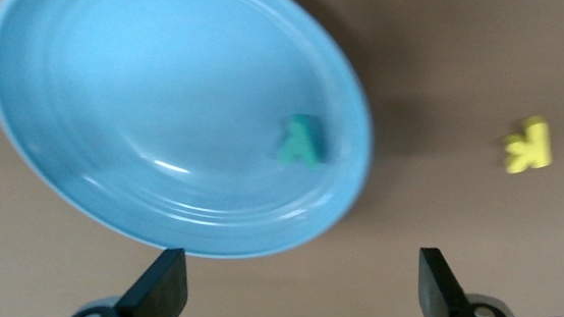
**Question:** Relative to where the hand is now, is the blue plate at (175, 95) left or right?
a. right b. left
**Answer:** b

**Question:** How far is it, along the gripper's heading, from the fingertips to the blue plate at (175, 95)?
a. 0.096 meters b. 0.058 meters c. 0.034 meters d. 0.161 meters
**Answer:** b

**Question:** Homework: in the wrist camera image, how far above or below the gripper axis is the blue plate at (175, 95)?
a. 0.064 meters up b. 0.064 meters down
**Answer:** a

